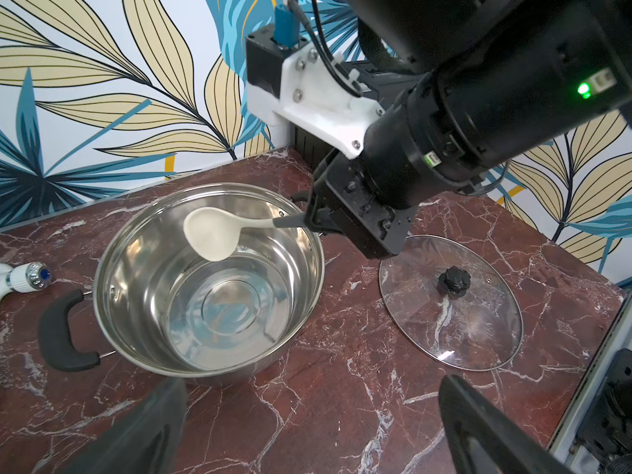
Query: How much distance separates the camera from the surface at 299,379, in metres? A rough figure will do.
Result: The depth is 0.36 m.
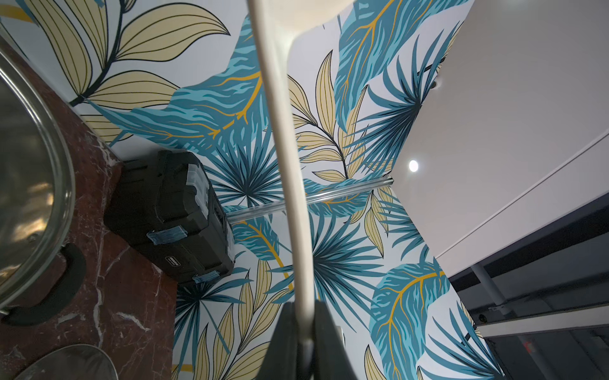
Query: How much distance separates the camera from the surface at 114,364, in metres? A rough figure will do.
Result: The depth is 0.41 m.
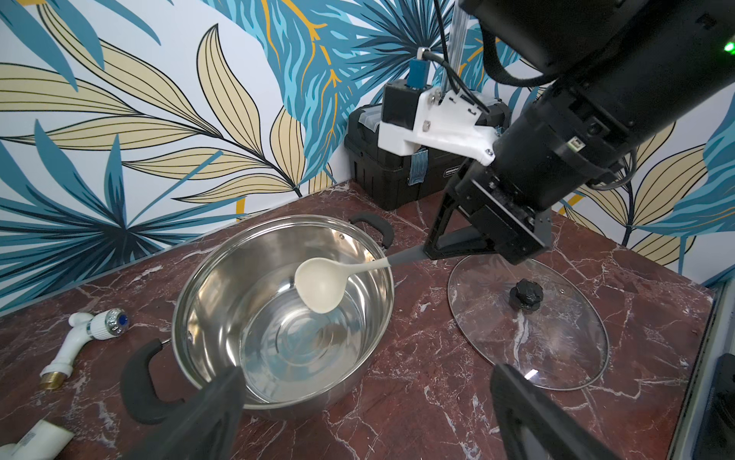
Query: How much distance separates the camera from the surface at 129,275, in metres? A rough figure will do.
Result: The depth is 0.47 m.
